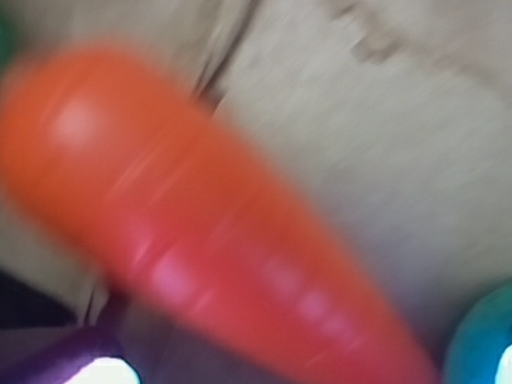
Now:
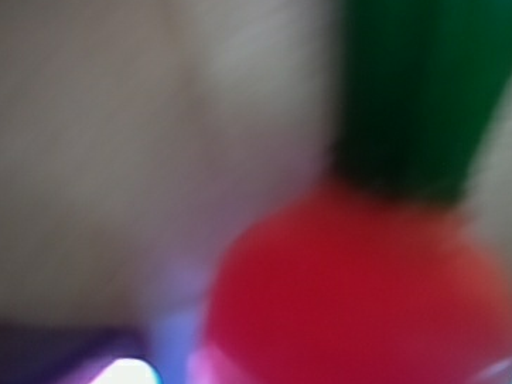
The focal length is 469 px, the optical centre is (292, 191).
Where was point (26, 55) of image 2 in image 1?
out of view
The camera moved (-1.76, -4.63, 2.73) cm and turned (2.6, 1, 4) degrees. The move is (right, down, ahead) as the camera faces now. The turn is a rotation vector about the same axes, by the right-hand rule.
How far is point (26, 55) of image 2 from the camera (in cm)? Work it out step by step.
Same point in image 1: out of view, so can't triangulate
Estimated depth ≈ 5.8 cm
